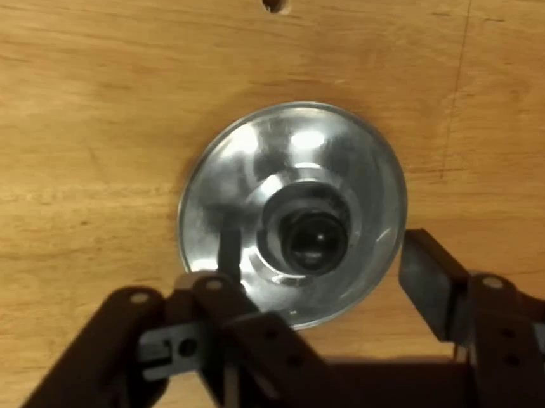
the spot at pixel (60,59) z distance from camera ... 6.1in
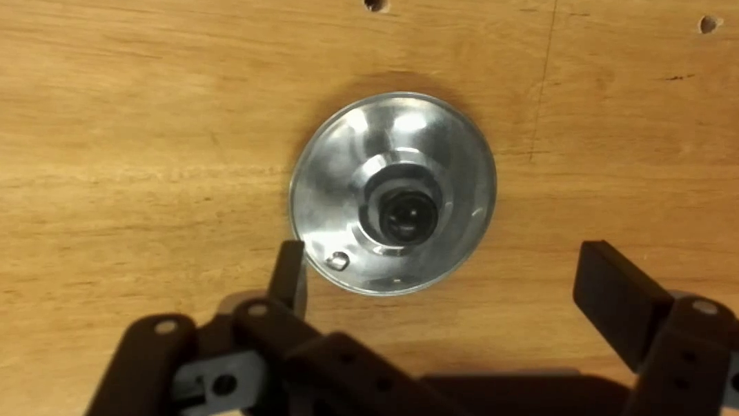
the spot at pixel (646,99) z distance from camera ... 9.6in
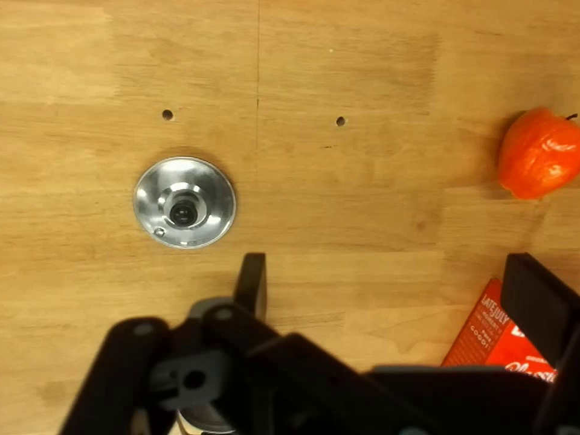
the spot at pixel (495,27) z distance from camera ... 15.8in
